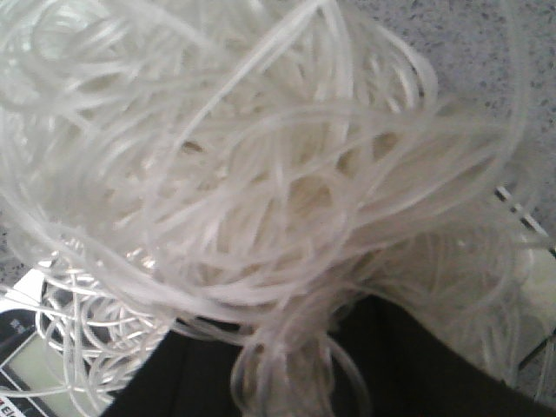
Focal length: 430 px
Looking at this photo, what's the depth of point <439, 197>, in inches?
around 4.8 in
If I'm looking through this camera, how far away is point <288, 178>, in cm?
around 10.8 cm
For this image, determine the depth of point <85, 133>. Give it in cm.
around 12.2 cm
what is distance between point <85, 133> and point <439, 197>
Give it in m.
around 0.102 m
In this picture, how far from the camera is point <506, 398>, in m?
around 0.065 m
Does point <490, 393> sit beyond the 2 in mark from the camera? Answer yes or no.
yes
